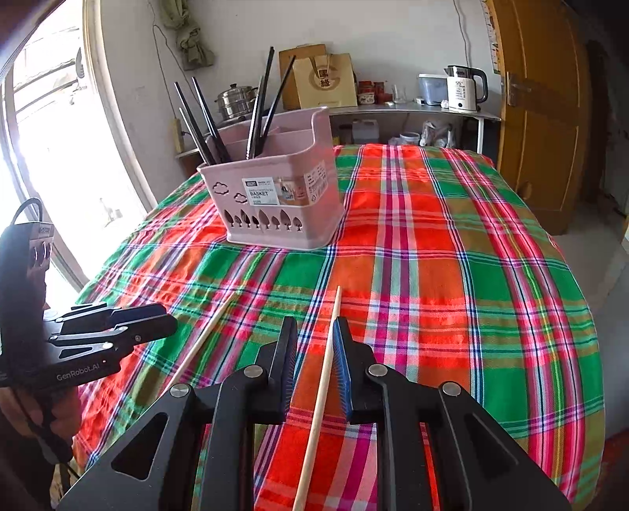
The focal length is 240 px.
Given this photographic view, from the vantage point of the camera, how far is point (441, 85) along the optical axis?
2.871 feet

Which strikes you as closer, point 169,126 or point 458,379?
point 458,379

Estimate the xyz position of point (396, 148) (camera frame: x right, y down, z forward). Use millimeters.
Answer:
(187, -258, 475)

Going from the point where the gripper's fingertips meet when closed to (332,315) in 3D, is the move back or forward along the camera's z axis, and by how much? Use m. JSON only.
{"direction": "forward", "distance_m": 0.066}

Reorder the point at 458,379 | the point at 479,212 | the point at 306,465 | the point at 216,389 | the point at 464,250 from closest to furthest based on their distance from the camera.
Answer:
the point at 216,389
the point at 306,465
the point at 458,379
the point at 464,250
the point at 479,212

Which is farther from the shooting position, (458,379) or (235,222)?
(235,222)

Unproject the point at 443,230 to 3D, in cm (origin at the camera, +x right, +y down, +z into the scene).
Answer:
(14.9, -3.8, 24.6)

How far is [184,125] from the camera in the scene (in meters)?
1.238

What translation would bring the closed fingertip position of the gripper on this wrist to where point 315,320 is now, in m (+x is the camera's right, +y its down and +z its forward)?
(0.001, 0.011, 0.068)

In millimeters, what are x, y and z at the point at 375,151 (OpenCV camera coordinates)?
(134, -241, 469)

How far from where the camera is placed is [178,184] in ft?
4.387

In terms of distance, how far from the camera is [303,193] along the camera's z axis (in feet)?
0.736

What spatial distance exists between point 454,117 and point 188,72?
69.70 inches

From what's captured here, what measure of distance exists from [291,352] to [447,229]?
9.27 inches

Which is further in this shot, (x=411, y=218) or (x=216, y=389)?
(x=411, y=218)

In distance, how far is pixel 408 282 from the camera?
205 millimetres

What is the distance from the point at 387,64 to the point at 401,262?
4.868ft

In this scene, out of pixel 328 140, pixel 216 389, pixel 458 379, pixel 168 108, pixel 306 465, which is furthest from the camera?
pixel 168 108

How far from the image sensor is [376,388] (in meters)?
0.071

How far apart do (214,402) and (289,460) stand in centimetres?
9.9

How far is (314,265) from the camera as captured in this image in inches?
9.69

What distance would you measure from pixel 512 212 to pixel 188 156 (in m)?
1.688

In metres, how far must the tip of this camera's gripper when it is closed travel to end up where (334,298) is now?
0.083

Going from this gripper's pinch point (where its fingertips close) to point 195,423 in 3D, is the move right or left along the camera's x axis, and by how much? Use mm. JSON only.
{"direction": "left", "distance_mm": 37}

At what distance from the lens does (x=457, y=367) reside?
140 millimetres

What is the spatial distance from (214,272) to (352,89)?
1.233m

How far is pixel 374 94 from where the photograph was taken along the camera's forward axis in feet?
3.632
